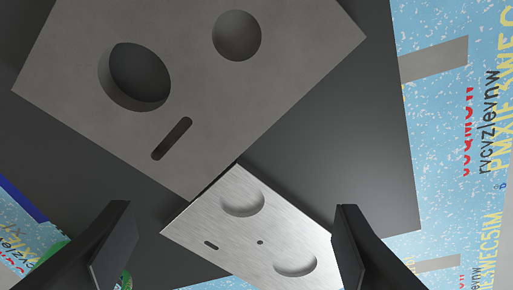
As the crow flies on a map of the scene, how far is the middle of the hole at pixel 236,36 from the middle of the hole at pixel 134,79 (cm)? 7.8
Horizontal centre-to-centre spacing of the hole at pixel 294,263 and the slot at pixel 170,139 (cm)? 19.3
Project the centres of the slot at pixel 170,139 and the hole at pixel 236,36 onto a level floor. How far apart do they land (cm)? 9.4
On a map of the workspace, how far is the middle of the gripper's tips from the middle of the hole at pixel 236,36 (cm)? 6.3
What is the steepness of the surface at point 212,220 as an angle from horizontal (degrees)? 0
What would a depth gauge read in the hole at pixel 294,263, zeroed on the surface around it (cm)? 0.5
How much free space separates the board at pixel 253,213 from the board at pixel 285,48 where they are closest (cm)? 0.5
